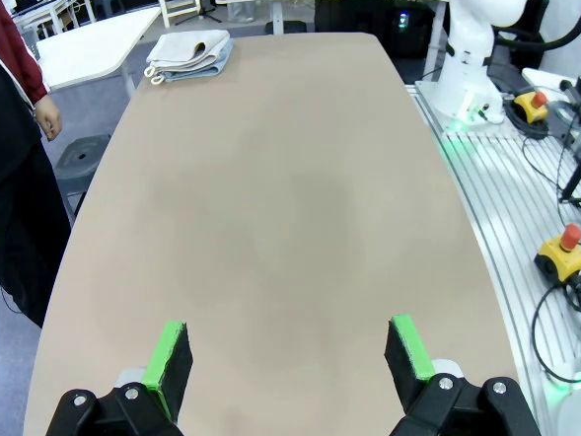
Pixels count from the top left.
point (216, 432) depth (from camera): 31.5 cm.
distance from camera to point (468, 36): 68.0 cm.
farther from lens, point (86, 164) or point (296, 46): Point (86, 164).
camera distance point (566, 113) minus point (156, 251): 35.5 cm.
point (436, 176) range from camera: 53.2 cm.
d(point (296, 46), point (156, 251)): 63.7 cm.
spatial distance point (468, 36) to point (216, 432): 88.0 cm.
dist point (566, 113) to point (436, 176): 71.0 cm.
